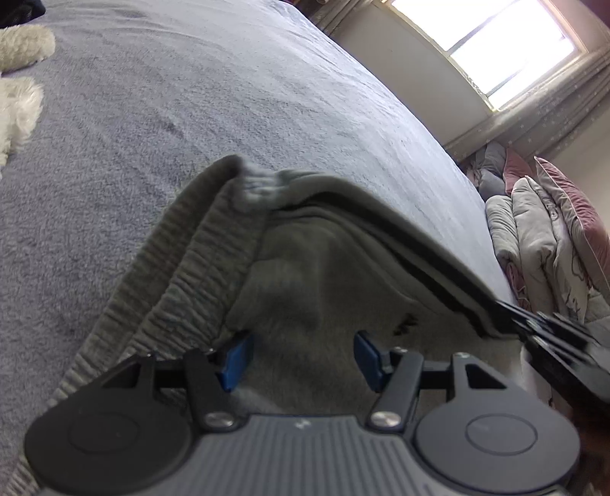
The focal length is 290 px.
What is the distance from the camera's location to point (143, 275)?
0.125 m

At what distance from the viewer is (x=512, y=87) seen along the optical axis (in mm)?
1557

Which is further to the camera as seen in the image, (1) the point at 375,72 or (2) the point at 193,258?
(1) the point at 375,72

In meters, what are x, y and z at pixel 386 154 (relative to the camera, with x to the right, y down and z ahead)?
(0.163, -0.221, 0.504)

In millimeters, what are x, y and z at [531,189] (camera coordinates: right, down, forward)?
(1015, -350, 923)

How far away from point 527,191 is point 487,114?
4.426 feet

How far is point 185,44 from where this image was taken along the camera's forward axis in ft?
0.908

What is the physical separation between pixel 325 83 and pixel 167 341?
0.605m

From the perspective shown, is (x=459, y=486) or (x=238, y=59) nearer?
(x=459, y=486)

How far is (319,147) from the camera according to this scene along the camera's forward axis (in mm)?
334

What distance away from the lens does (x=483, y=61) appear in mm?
1536

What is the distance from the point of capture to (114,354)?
107 mm

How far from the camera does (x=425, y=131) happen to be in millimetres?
1111

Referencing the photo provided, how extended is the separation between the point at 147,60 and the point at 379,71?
2.288 metres

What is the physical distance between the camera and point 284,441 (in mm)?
53

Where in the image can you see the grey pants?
[313,289]

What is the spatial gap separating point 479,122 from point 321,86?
82.69 inches

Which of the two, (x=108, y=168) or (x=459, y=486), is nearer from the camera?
(x=459, y=486)

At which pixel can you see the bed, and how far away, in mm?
(266, 95), 322 mm
